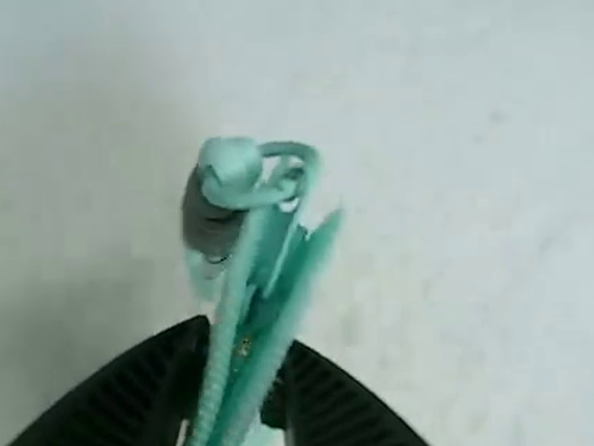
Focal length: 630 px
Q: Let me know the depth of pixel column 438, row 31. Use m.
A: 0.351 metres
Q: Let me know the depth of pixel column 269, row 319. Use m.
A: 0.127 metres
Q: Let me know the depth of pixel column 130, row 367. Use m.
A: 0.117 metres
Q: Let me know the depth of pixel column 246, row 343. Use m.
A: 0.127 metres
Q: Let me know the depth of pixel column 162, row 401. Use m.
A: 0.108 metres
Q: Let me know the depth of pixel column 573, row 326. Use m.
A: 0.322 metres
